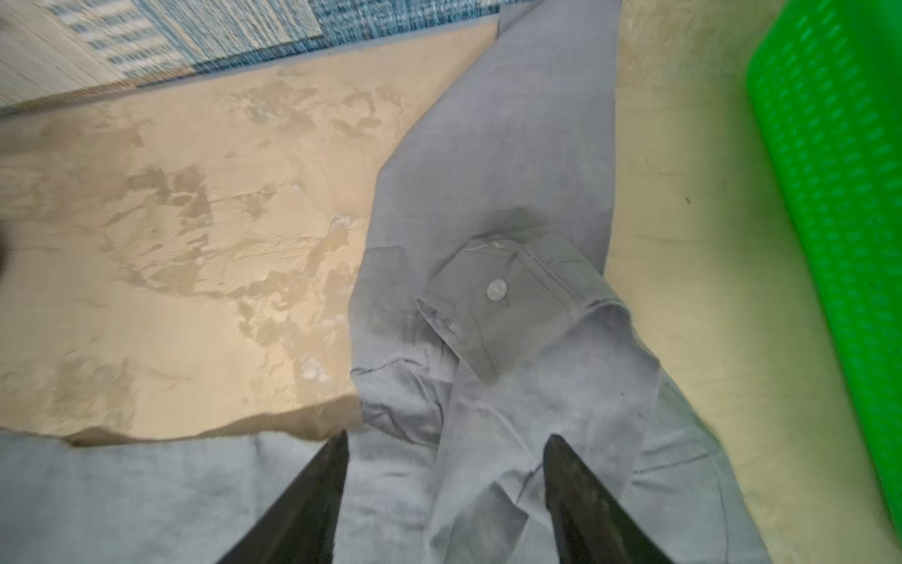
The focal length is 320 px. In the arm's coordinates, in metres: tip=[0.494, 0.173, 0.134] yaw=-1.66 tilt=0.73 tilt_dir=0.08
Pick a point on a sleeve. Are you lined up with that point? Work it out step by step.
Sleeve: at (512, 170)
Where the gripper would land, going straight down: (462, 419)
Error right in the picture ≈ 0.036 m
Error up in the picture ≈ 0.152 m
Picture right, in the arm's axes = (cos(yaw), sin(yaw)) = (cos(-1.66), sin(-1.66)) = (-0.089, -0.996)
Picture up, in the arm's axes = (-sin(yaw), cos(yaw)) = (0.996, -0.089)
Move = error right * picture right + error up * picture up = 0.036 * (-0.089, -0.996) + 0.152 * (0.996, -0.089) = (0.148, -0.049) m
Goal = tip + move = (0.494, 0.173) + (0.148, -0.049) = (0.642, 0.124) m
Length of the move = sqrt(0.148^2 + (-0.049)^2) = 0.156 m
Lined up (within 0.02 m)? 0.156 >= 0.02, so no
